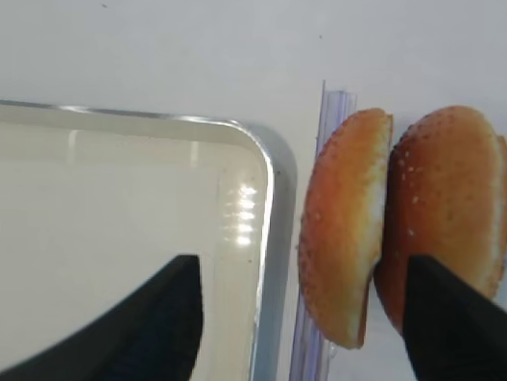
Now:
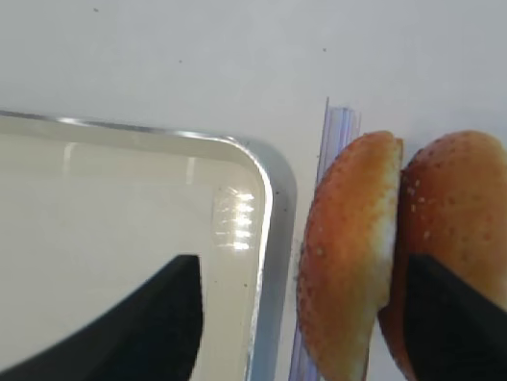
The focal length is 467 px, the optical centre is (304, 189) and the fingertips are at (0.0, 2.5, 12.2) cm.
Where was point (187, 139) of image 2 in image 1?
[192, 123]
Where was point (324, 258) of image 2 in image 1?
[321, 222]
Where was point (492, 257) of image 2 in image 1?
[474, 216]
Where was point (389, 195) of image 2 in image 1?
[379, 163]
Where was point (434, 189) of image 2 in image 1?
[422, 158]
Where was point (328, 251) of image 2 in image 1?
[325, 215]
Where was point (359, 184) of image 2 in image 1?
[352, 154]
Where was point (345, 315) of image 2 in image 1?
[341, 271]
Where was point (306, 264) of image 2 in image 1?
[306, 229]
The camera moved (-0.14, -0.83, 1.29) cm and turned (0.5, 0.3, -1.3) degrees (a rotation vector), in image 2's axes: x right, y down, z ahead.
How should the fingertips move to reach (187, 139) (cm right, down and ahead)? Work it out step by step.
Same point in image 1: (192, 123)
Lens distortion: small
Without the rotation = (192, 123) rotated by (-0.5, -0.3, 1.3) degrees = (191, 125)
Shift in y = 125 - 139 = -14 px
Pixels from centre = 125 - 189 = -64 px
Depth = (focal length × move down - pixels from centre × move ahead) / shift = (467 × (-0.83) - (-64) × 1.29) / (-14) = (-387.61 - (-82.56)) / (-14) = -305.05 / (-14) = 21.8 cm
Right of the camera = (x - centre x) × depth / focal length = (187 - 304) × 21.8 / 467 = -5.5 cm
Down from the camera = (y - centre y) × depth / focal length = (139 - 189) × 21.8 / 467 = -2.3 cm
Offset = (right, down, depth) - fingertips = (-5.5, -2.3, 21.8) - (0.0, 2.5, 12.2) = (-5.5, -4.8, 9.6) cm
If I closed now, would that point be between the fingertips? no
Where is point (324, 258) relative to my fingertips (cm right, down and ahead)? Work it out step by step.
Same point in image 1: (321, 222)
Lens distortion: small
Without the rotation = (321, 222) rotated by (-0.5, -0.3, 1.3) degrees = (318, 226)
Shift in y = 226 - 258 = -32 px
Pixels from centre = 226 - 189 = 37 px
Depth = (focal length × move down - pixels from centre × move ahead) / shift = (467 × (-0.83) - 37 × 1.29) / (-32) = (-387.61 - 47.73) / (-32) = -435.34 / (-32) = 13.6 cm
Right of the camera = (x - centre x) × depth / focal length = (324 - 304) × 13.6 / 467 = 0.6 cm
Down from the camera = (y - centre y) × depth / focal length = (258 - 189) × 13.6 / 467 = 2.0 cm
Offset = (right, down, depth) - fingertips = (0.6, 2.0, 13.6) - (0.0, 2.5, 12.2) = (0.6, -0.5, 1.4) cm
If I closed now, would that point be between the fingertips? maybe
